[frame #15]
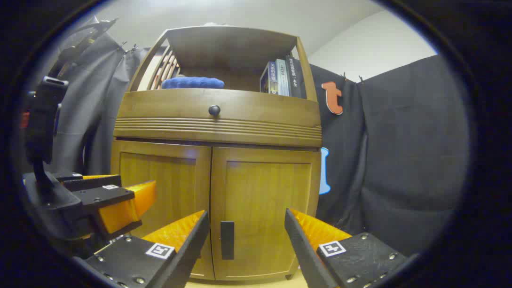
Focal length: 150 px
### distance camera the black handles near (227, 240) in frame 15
25.4 centimetres.

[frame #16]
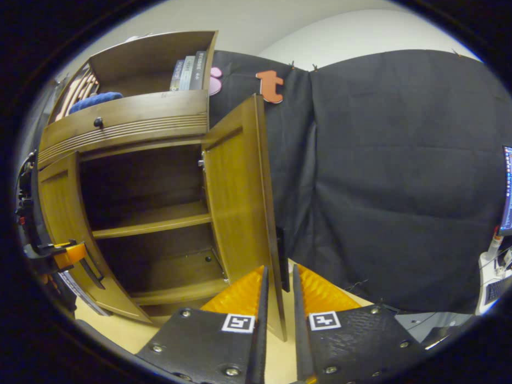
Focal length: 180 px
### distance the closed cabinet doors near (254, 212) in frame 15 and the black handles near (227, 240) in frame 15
9.6 centimetres.

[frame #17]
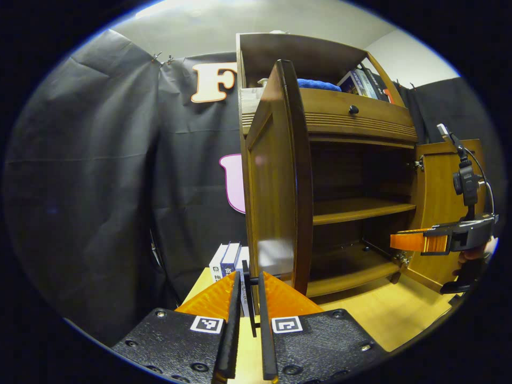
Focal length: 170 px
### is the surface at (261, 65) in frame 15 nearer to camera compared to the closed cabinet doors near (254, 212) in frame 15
No.

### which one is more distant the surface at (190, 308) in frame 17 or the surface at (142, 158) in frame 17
The surface at (142, 158) in frame 17.

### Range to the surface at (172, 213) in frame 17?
62.3 centimetres.

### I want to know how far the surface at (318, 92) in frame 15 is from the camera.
89.5 centimetres.

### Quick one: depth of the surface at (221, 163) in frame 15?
28.9 centimetres.

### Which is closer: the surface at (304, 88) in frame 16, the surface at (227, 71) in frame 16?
The surface at (227, 71) in frame 16.

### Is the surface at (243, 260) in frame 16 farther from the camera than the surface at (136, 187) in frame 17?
No.

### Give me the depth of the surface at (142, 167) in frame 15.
24.9 centimetres.

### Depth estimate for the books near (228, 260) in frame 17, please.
40.2 centimetres.

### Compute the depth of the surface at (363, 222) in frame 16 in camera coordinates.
74.7 centimetres.

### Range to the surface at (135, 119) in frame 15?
26.1 centimetres.

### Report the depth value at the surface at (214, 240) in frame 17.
73.0 centimetres.

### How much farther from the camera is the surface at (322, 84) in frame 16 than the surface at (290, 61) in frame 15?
36.1 centimetres.

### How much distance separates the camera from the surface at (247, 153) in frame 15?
30.3 centimetres.

